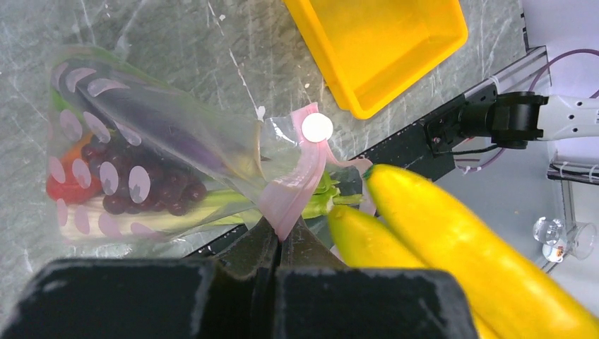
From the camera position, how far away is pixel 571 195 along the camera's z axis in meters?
0.80

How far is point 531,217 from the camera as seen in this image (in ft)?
2.42

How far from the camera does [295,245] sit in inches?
3.54

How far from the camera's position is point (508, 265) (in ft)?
0.45

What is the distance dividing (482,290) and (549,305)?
2.6cm

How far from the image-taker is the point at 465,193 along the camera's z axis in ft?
2.03

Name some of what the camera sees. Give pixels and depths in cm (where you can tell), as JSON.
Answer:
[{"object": "purple eggplant", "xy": [162, 131]}, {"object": "leek", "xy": [205, 207]}, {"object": "bananas", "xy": [438, 241], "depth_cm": 14.6}, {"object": "zip-top bag", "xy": [141, 162]}]

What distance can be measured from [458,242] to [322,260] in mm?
94

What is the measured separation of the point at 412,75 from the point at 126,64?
0.38 m

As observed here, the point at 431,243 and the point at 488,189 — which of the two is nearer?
the point at 431,243

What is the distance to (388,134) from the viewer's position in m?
0.52

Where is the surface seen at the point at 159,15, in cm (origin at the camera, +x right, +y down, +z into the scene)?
(-16.3, -18.2, 35.3)

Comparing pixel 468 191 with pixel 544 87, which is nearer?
pixel 468 191

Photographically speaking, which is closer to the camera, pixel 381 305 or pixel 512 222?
pixel 381 305

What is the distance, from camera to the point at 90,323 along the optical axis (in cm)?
3.0

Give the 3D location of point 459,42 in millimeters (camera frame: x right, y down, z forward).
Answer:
(252, -201, 473)

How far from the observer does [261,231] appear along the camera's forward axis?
0.335 ft

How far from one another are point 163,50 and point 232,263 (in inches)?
14.14
